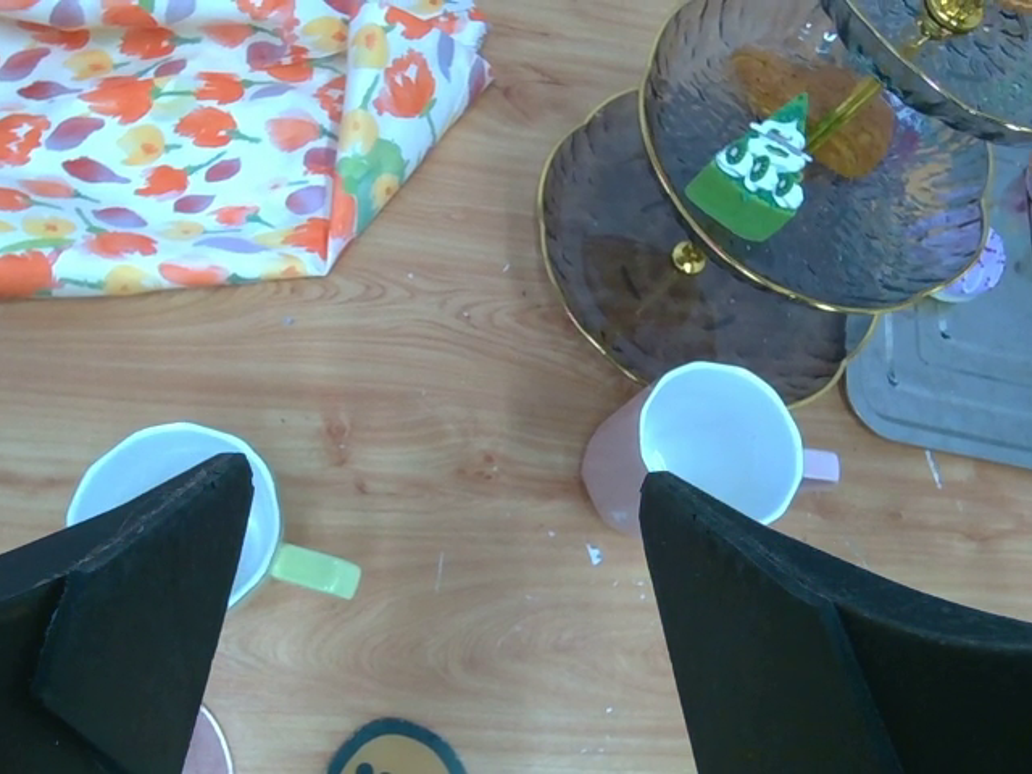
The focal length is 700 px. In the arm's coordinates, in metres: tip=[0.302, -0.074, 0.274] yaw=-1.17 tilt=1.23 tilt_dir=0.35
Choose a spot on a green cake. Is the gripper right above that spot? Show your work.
Green cake: at (745, 186)
Going straight down, the gripper lands at: (375, 582)
Offset right in the image: about 0.157 m
Offset up in the image: about 0.177 m
Image right, in the arm's axes = (cos(yaw), sin(yaw)) = (cos(-1.17), sin(-1.17)) = (0.390, -0.921)
Image up, in the arm's axes = (-sin(yaw), cos(yaw)) = (0.921, 0.390)
Move = offset right * image right + offset up * image up = 0.157 * (0.390, -0.921) + 0.177 * (0.921, 0.390) = (0.224, -0.076) m
New position = tip + move = (0.302, -0.074) + (0.224, -0.076) = (0.526, -0.150) m
Distance to move = sqrt(0.224^2 + (-0.076)^2) = 0.237 m
Lined up (within 0.02 m)? 0.237 >= 0.02, so no
